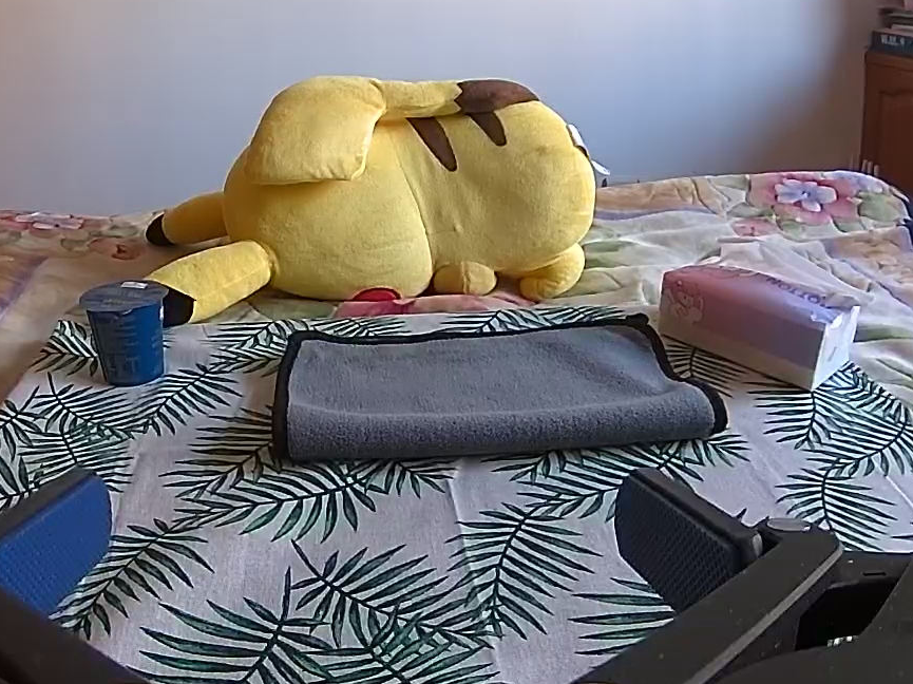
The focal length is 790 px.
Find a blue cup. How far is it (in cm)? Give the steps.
Position in the image: (127, 335)
Edges: (125, 281), (125, 386)
Apparent span = 386 - 281 = 105 px
Physical span ~ 7.7 cm
Depth = focal length * physical span / apparent span = 790 * 7.7 / 105 = 57.9 cm
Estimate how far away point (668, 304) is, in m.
0.596
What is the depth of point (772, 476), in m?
0.413
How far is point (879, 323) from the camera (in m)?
0.641
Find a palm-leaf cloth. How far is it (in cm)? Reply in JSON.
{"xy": [320, 577], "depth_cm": 35.8}
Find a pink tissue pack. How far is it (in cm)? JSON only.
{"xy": [763, 324], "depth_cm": 52.8}
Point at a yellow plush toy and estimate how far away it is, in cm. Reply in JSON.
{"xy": [415, 208], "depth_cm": 74.0}
